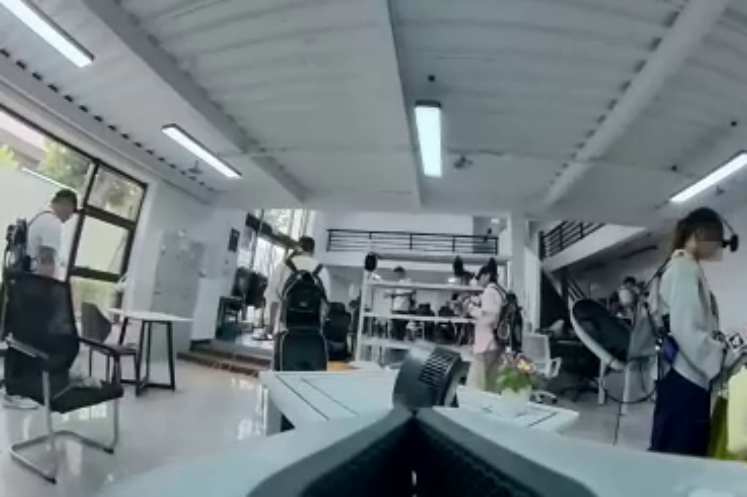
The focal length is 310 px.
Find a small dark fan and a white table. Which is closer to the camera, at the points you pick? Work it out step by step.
Small dark fan: pixel (429, 380), depth: about 49.1 cm
White table: pixel (340, 400), depth: about 73.2 cm
Compare the depths: 49.1 < 73.2
Closer: small dark fan
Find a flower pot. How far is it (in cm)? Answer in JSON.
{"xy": [518, 380], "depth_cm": 70.2}
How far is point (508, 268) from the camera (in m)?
4.04
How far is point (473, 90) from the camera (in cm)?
234.1
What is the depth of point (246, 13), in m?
1.59
